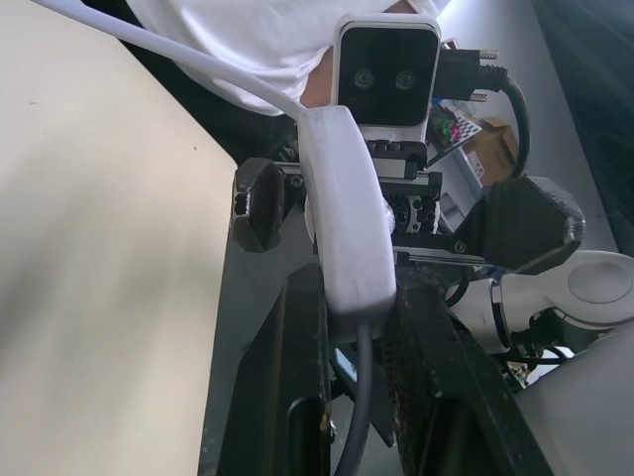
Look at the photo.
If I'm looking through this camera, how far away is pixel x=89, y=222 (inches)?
11.0 in
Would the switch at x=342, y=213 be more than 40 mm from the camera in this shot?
Yes
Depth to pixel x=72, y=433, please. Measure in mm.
201 mm
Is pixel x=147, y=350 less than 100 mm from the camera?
No
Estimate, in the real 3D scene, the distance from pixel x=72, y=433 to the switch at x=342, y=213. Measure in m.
0.208 m
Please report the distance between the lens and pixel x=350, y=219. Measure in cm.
8.1 cm
